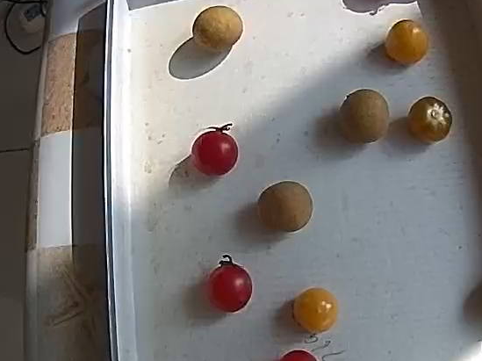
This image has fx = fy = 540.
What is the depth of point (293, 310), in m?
0.253
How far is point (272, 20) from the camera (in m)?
0.296
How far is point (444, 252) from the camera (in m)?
0.258
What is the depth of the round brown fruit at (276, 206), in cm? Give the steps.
Actual size ≈ 2.6 cm
Edge pixels: (257, 206), (312, 206)
Apparent size = 312 - 257 = 55 px
Distance from the camera = focal length * actual size / apparent size = 540 * 2.6 / 55 = 25.5 cm
